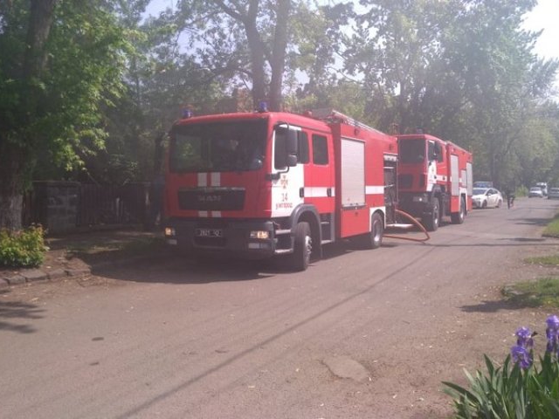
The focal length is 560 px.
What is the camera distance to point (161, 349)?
5.92m

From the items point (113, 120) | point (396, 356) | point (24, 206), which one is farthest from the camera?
point (113, 120)

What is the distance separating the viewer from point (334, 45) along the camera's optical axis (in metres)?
24.4

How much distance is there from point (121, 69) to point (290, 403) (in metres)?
9.23

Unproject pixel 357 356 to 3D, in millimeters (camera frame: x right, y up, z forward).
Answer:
(796, -1498, 5687)

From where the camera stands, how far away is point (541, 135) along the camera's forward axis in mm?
57219

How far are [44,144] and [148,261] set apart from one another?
10.7 ft

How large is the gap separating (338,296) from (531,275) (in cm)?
400

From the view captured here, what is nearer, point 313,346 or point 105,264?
point 313,346

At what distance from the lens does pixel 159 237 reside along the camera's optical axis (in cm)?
1433

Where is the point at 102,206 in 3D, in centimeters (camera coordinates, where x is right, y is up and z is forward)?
(-514, 9, 1623)

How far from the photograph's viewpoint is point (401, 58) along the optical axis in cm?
3070

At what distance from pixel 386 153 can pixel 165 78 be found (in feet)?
27.5

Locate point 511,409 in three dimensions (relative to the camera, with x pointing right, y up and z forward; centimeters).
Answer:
(142, -122, 341)

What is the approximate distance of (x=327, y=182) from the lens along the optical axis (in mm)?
12234

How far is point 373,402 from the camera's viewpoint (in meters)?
4.54

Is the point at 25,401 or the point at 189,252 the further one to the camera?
the point at 189,252

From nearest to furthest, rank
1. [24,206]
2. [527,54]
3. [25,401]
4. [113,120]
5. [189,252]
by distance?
[25,401] < [189,252] < [24,206] < [113,120] < [527,54]

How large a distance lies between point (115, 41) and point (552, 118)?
5943cm

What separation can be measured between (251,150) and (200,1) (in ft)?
32.1

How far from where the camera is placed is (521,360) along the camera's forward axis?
3.52m

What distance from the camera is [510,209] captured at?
37344 mm
